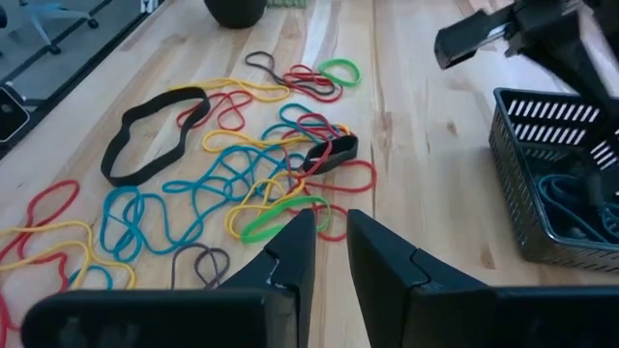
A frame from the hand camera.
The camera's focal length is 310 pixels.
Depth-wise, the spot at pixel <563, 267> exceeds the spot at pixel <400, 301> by 0.16 m.
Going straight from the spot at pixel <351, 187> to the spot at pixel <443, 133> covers 0.12 m.
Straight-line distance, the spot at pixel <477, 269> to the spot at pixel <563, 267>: 0.06 m.
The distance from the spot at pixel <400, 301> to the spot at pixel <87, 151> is 0.35 m.
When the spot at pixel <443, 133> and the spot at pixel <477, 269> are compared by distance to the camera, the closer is the spot at pixel <477, 269>.
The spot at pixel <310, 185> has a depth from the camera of 0.28 m.
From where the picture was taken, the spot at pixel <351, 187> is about 0.28 m away.
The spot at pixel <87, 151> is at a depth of 0.31 m.
